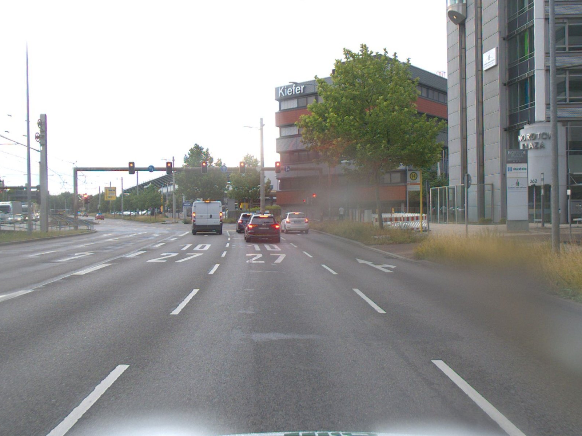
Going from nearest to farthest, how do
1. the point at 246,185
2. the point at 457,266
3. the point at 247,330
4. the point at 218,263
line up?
the point at 247,330 < the point at 457,266 < the point at 218,263 < the point at 246,185

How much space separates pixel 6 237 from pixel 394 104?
20319 millimetres

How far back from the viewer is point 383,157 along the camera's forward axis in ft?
97.3

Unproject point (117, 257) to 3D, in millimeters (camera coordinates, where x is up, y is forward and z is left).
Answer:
(-1282, 20182, 5940)

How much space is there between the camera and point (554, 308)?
978cm

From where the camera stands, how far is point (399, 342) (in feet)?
23.5

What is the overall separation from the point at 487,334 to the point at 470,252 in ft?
32.5

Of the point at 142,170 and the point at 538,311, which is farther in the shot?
the point at 142,170

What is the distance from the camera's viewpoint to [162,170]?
5309 cm

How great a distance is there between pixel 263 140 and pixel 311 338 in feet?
204

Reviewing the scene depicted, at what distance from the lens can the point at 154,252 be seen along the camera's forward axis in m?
22.6

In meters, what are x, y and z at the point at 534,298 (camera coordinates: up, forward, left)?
(-1.44, 10.92, -4.55)

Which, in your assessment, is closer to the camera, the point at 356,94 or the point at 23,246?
the point at 23,246

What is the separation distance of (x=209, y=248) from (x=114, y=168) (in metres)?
30.3

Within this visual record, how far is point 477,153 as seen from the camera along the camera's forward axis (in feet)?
159

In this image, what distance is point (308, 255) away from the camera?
2176cm

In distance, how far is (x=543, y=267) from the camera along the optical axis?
42.2ft

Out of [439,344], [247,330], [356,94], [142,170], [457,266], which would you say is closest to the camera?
[439,344]

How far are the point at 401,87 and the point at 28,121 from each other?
20464mm

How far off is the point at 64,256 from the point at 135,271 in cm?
609

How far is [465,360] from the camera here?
20.6ft

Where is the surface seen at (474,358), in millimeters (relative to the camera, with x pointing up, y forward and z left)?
(-1438, 6268, -1968)

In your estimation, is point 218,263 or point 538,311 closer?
point 538,311
